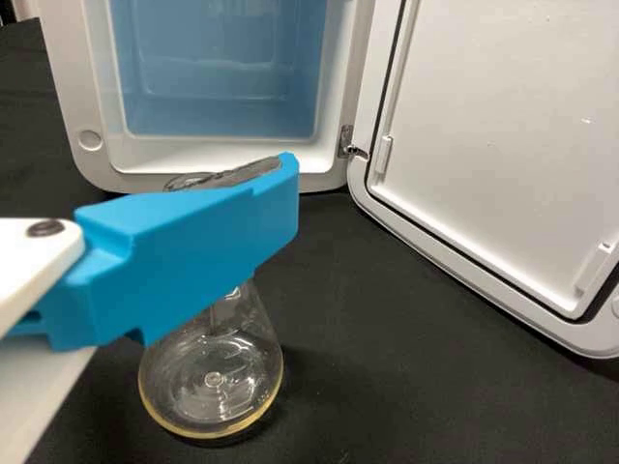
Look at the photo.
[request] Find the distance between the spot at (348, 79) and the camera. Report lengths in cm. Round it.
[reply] 38 cm
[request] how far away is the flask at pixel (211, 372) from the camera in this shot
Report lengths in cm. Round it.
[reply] 24 cm
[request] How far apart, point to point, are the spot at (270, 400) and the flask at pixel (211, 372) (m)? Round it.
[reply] 0.04 m
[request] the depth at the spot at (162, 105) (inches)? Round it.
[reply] 16 in
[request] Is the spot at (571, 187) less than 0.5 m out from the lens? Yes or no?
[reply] Yes
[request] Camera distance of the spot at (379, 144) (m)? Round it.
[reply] 0.38 m
